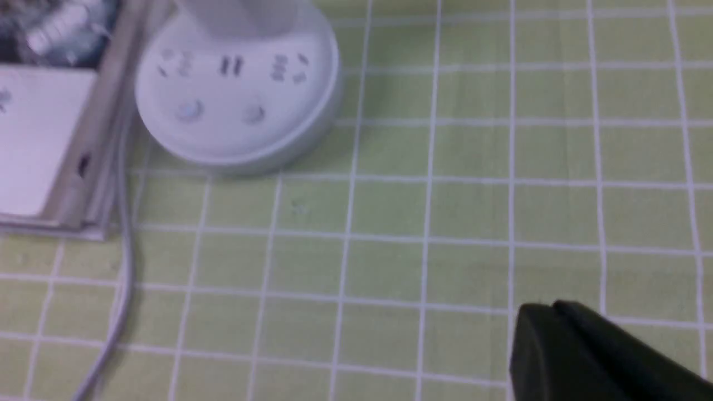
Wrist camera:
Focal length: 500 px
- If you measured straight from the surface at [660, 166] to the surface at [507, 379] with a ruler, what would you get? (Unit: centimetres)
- roughly 15.1 cm
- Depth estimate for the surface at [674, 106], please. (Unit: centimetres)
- roughly 30.2 cm
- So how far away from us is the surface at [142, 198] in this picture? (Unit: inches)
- roughly 13.3 in
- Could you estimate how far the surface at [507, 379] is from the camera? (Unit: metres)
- roughly 0.273 m
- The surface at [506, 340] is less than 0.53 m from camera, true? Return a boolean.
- true
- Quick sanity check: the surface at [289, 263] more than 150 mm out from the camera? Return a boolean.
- true
